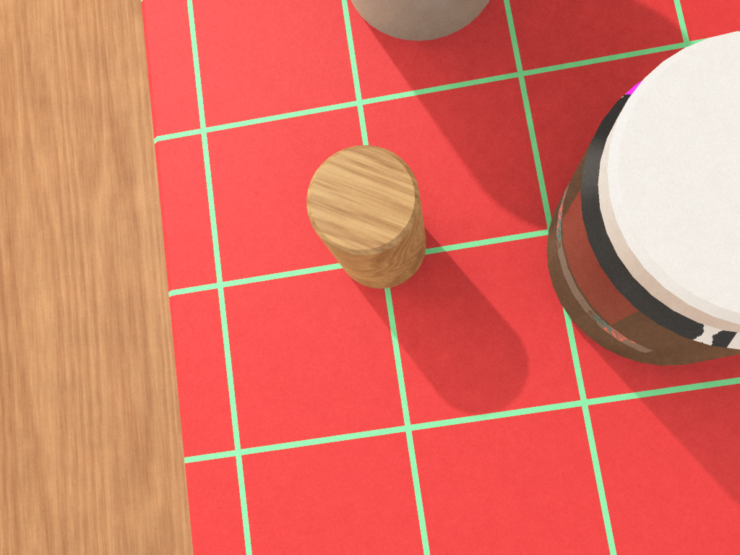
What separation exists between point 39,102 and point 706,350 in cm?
118.5

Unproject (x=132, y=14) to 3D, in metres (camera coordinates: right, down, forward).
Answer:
(-0.371, -0.411, 1.182)

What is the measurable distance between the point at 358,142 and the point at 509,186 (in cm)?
5.7

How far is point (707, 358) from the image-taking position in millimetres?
215

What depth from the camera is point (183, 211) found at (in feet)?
0.920

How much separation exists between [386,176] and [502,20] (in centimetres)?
10.6

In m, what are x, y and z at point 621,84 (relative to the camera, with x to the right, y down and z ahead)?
(0.090, -0.069, 0.271)

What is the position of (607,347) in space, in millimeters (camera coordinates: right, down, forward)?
(78, 23, 248)

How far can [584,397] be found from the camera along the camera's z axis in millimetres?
254

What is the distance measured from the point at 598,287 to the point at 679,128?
4.7 centimetres

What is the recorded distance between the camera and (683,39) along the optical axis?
10.70 inches

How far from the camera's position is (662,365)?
246mm

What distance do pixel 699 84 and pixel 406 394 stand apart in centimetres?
13.7

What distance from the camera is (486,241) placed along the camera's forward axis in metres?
0.267

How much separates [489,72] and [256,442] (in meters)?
0.157

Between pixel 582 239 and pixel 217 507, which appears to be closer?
pixel 582 239

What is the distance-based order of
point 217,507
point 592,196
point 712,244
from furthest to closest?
point 217,507, point 592,196, point 712,244

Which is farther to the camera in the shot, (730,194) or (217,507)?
(217,507)

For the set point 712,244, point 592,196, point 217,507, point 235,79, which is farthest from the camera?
point 235,79

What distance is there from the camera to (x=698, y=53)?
0.174 meters

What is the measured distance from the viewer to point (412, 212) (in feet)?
0.683

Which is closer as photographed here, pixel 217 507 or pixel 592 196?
pixel 592 196

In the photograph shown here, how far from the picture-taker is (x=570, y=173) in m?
0.268
